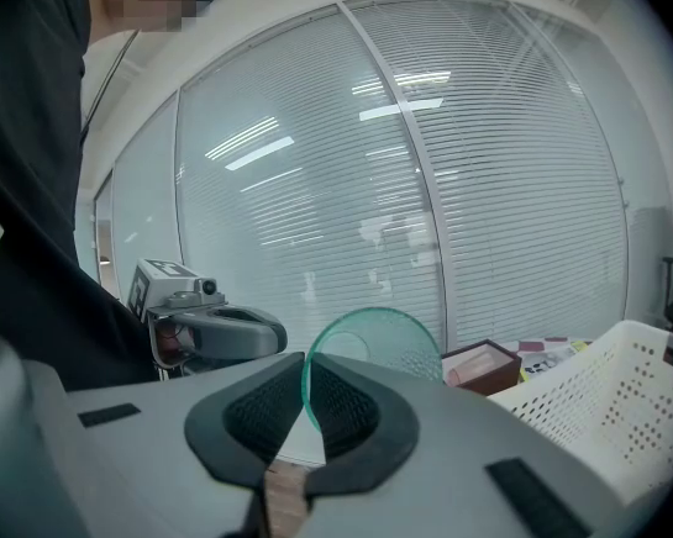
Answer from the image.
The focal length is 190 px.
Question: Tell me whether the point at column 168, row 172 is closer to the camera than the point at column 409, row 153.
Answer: Nope

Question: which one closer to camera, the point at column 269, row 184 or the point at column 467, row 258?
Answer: The point at column 467, row 258

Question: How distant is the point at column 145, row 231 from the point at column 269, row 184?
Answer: 42.1 inches

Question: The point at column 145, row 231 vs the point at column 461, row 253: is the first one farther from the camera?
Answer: Yep

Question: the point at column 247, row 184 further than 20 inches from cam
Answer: Yep

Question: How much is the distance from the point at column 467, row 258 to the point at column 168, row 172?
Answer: 59.3 inches

